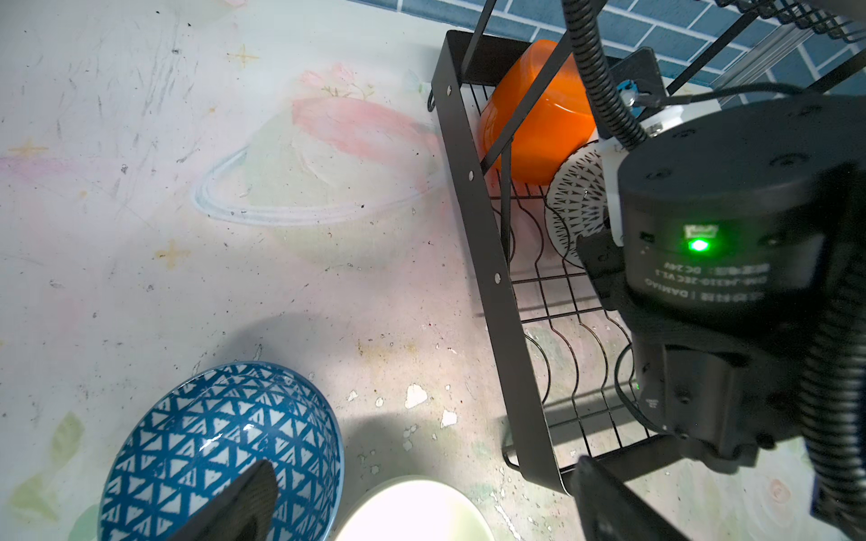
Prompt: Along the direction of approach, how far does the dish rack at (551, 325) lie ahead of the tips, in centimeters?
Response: Still 19.8 cm.

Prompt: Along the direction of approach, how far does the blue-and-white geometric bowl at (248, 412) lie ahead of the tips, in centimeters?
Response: Still 8.8 cm.

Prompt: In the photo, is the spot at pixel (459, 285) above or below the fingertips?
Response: In the photo, the spot at pixel (459, 285) is above the fingertips.

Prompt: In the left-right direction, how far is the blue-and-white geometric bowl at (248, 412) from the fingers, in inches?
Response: For the blue-and-white geometric bowl at (248, 412): 4.7 in left.

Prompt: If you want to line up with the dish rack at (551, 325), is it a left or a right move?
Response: I'd say right.

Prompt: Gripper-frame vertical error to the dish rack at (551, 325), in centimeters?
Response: For the arm to point straight at the dish rack at (551, 325), its up/down shift in the gripper's own frame is 8.2 cm down.

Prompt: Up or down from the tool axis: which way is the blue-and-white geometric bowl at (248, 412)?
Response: For pointing at the blue-and-white geometric bowl at (248, 412), the required vertical shift in the gripper's own frame is down.

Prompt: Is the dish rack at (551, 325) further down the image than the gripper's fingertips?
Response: No.

